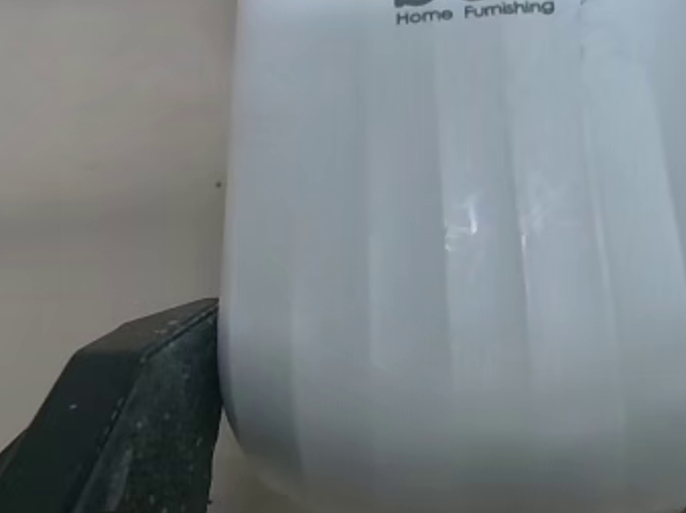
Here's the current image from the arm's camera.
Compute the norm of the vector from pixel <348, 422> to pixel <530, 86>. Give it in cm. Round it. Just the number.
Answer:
4
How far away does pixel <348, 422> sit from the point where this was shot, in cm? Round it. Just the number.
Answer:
8
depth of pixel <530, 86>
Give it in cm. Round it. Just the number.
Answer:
9
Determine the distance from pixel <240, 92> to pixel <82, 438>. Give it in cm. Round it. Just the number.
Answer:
5
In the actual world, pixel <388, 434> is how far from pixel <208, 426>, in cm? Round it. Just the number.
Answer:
2
